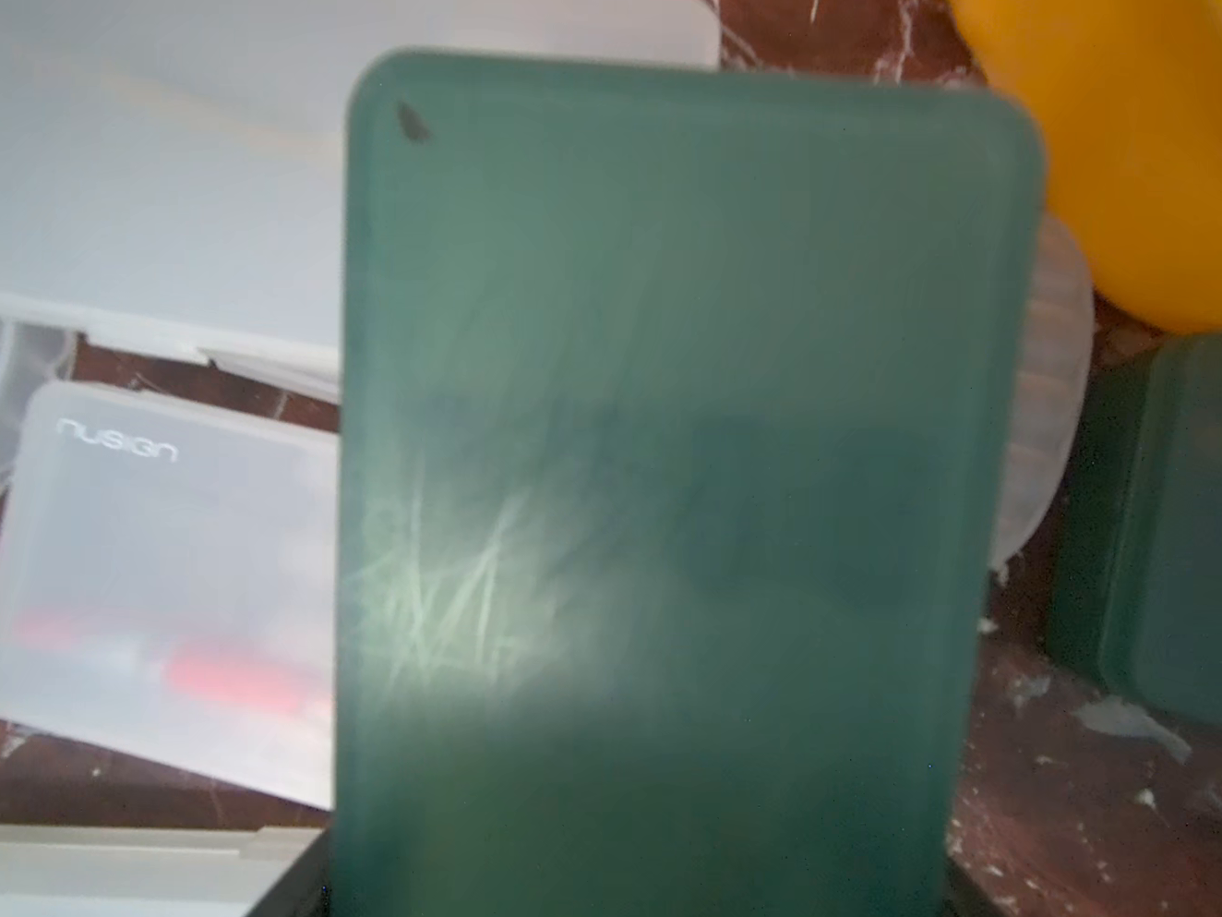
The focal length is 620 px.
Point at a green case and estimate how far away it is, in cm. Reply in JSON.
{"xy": [684, 296], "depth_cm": 6.2}
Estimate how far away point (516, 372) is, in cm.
6.3
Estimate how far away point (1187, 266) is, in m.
0.113
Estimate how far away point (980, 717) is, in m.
0.143
